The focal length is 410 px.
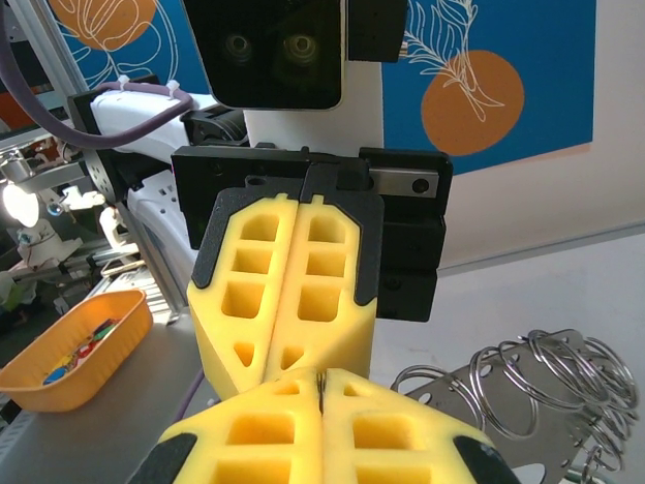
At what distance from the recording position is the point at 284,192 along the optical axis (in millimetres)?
128

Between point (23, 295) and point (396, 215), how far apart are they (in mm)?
3503

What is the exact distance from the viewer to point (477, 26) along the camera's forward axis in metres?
0.592

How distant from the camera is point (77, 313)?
0.755m

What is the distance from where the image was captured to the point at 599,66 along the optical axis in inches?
24.40

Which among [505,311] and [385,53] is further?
[505,311]

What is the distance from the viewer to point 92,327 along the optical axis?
0.773m

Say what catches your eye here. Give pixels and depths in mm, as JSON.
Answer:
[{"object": "orange tray", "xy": [73, 349], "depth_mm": 733}]

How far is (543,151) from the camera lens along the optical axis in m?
0.680

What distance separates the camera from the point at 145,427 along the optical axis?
1.750 ft

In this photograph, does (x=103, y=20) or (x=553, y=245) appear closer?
(x=103, y=20)

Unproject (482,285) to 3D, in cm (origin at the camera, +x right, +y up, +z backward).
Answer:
(24.4, -6.7, -62.0)

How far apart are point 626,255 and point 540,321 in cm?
19.8

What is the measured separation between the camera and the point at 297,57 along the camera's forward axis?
0.378 ft

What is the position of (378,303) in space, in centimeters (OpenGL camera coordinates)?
(2.3, -2.5, -16.4)

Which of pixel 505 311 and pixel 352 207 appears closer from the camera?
pixel 352 207

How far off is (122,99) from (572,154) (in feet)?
2.234

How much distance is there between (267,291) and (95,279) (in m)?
1.204
